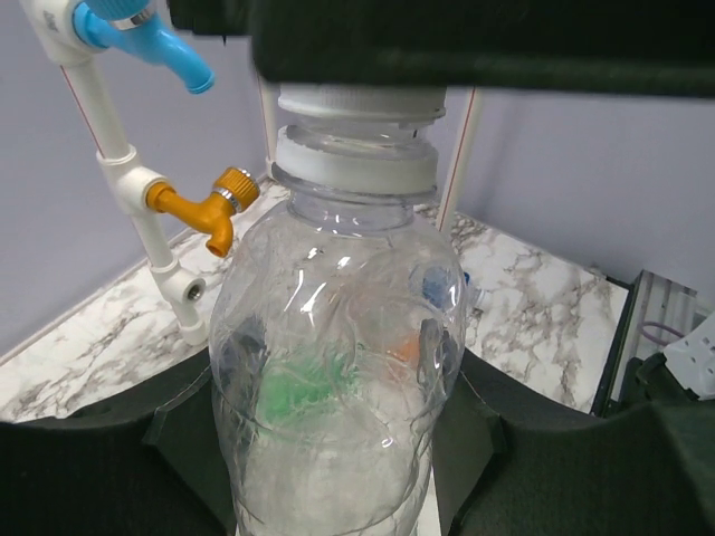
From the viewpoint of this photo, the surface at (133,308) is 674 mm away.
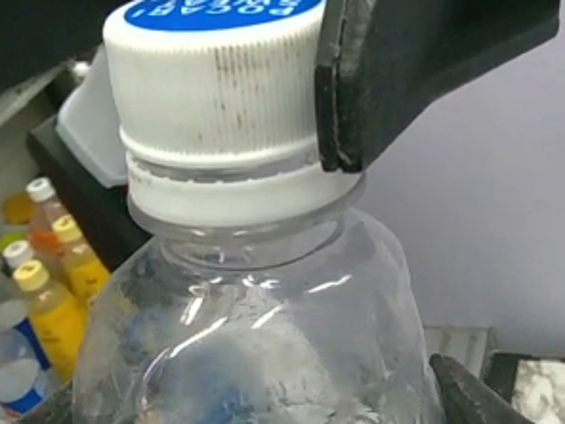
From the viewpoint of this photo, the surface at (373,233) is 109 mm away.
